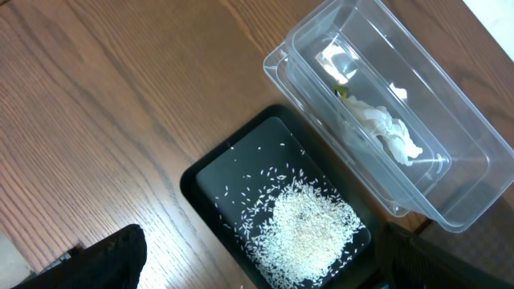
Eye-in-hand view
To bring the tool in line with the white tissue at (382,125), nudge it right.
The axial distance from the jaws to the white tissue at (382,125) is 10.4 inches.
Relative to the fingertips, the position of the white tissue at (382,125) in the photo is higher.
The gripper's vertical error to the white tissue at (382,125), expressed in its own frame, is 2.4 inches down.
